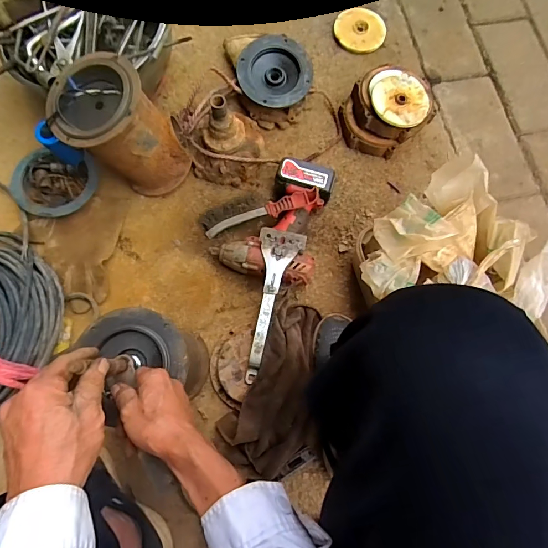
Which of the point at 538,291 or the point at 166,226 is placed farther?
the point at 166,226

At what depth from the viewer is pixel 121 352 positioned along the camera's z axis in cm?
50.7

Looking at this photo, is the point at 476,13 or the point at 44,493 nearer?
the point at 44,493

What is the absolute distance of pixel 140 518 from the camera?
0.576m

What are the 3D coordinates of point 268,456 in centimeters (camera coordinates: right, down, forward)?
(-0.9, 30.2, 63.2)

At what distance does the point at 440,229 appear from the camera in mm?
569

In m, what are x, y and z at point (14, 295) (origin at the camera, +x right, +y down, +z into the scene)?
(-0.419, 0.035, 0.617)

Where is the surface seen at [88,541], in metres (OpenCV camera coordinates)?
(-0.141, 0.203, 0.291)

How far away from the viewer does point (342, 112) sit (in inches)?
31.29

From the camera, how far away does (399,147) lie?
2.717 feet

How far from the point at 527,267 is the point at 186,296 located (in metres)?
0.598

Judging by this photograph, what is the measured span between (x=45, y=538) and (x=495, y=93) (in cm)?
108.5

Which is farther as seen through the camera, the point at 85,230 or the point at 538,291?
the point at 85,230

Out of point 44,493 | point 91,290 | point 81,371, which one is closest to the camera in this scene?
point 44,493

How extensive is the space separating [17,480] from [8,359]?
369 mm

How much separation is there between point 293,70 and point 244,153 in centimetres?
20.2

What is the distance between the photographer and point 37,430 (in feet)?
0.998

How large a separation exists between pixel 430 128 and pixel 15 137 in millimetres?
877

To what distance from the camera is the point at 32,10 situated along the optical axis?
66.0cm

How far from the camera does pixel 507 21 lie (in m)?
0.933

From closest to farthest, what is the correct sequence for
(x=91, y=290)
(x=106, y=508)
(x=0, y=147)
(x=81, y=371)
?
(x=81, y=371)
(x=106, y=508)
(x=91, y=290)
(x=0, y=147)

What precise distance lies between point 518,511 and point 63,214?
77.0cm

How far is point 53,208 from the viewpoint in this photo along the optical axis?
70.7 cm
